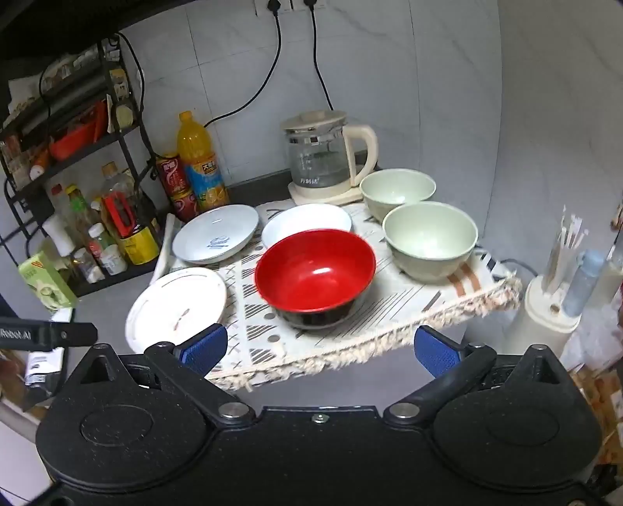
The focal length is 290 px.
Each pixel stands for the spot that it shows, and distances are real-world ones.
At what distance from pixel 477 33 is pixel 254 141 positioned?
2.640 feet

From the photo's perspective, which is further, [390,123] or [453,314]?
[390,123]

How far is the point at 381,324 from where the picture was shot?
0.398 meters

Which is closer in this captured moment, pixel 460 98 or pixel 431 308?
pixel 431 308

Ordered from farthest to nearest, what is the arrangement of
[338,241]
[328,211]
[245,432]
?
[328,211] > [338,241] > [245,432]

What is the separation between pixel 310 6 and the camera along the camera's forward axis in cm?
50.4

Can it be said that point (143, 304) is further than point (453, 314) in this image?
Yes

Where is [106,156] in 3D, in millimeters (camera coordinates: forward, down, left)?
(564, -256, 548)

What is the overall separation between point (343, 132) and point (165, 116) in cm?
43.3

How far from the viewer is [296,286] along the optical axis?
0.444 meters

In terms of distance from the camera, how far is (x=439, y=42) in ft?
2.074

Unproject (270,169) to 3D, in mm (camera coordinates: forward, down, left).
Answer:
(750, -233, 134)

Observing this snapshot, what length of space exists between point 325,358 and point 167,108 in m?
0.652

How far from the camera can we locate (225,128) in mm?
648

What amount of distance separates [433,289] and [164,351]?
0.410 m

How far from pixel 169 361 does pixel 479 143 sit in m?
1.115

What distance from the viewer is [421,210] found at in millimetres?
479

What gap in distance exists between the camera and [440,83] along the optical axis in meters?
0.717

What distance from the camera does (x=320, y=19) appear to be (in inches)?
21.12

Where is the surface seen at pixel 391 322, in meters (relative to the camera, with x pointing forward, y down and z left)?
(0.398, 0.094, -0.101)

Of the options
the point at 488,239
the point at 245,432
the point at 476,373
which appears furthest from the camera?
the point at 488,239

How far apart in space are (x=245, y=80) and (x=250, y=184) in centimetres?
27.6

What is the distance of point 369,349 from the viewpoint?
0.391 meters
